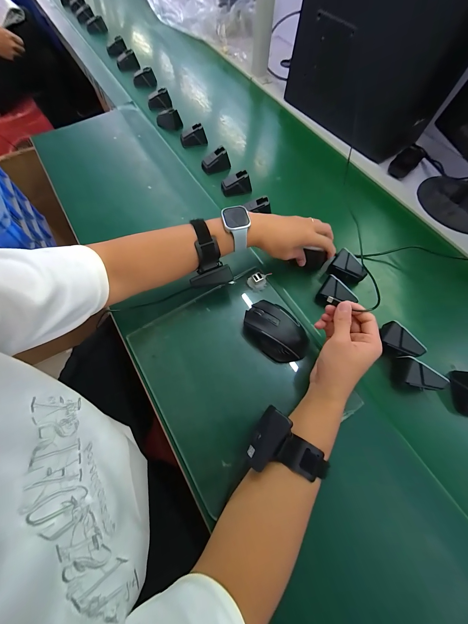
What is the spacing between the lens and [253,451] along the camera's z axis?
0.953ft

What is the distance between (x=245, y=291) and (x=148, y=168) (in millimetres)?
419

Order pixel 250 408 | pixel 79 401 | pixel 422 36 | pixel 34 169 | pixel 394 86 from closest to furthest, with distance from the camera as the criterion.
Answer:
pixel 79 401 < pixel 250 408 < pixel 422 36 < pixel 394 86 < pixel 34 169

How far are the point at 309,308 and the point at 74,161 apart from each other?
2.216 ft

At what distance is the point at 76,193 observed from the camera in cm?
55.4

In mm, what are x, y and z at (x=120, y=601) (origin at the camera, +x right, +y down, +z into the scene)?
(-102, 260, 219)

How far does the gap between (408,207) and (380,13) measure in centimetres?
38.5

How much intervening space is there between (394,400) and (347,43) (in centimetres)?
78.3

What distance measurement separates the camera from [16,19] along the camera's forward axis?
0.987 m

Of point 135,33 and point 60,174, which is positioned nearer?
point 60,174

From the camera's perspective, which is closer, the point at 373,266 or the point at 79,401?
the point at 79,401

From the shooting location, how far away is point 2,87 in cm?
119.0

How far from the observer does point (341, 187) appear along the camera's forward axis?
0.602 m

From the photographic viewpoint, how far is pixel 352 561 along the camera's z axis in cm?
42.0

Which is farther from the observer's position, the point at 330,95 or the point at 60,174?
the point at 330,95

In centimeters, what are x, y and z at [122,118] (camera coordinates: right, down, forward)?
(-30.5, -53.1, 66.5)

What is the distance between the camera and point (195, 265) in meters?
0.393

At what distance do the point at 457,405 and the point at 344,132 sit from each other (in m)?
0.754

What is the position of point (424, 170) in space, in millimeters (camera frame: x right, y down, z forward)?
(493, -368, 628)

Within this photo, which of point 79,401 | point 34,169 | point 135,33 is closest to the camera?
point 79,401

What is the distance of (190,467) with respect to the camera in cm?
35.0

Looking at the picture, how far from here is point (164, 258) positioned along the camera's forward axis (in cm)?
37.0

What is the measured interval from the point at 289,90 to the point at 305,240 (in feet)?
2.084
